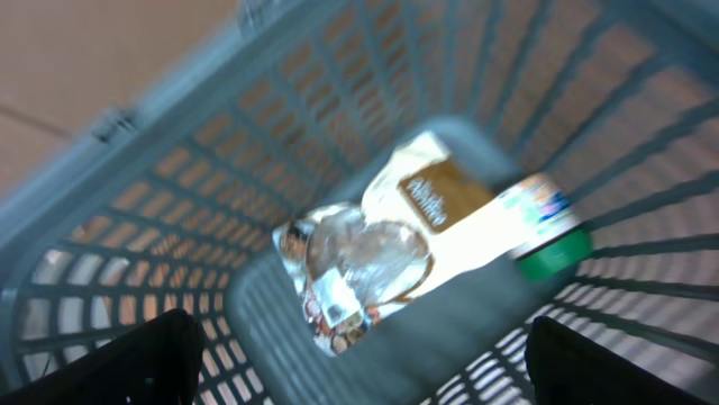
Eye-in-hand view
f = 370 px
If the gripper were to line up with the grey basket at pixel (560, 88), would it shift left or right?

From what I can see, right.

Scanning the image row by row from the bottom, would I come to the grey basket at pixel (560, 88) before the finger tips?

No.

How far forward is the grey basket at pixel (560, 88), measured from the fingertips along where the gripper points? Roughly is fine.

Roughly 21 cm ahead of the tips.

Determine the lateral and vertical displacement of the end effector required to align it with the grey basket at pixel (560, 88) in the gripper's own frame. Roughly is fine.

Go 15 cm right and 3 cm up.

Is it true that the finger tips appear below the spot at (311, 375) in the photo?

No.

